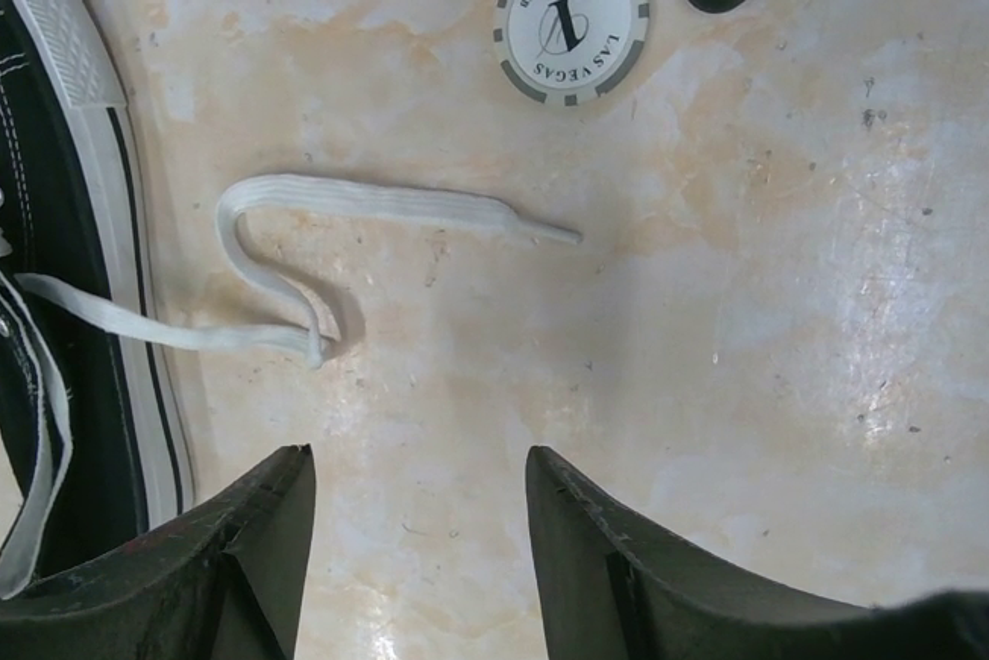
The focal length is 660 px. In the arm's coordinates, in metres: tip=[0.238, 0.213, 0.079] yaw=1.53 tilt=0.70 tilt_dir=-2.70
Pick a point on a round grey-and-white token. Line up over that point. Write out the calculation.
Round grey-and-white token: pixel (568, 41)
Spot straight below the gripper: (494, 384)
Offset right in the picture: about 0.019 m
Offset up in the picture: about 0.098 m
Picture right, in the arm's axes = (cos(yaw), sin(yaw)) = (cos(1.53), sin(1.53)) = (0.041, 0.999)
Picture up, in the arm's axes = (-sin(yaw), cos(yaw)) = (-0.999, 0.041)
Move = offset right * picture right + offset up * picture up = 0.019 * (0.041, 0.999) + 0.098 * (-0.999, 0.041) = (-0.097, 0.023) m
Target = tip + move = (0.238, 0.213) + (-0.097, 0.023) = (0.141, 0.236) m
Distance to move = sqrt((-0.097)^2 + 0.023^2) = 0.100 m
Lined up before moving (within 0.02 m)? 0.100 >= 0.02, so no
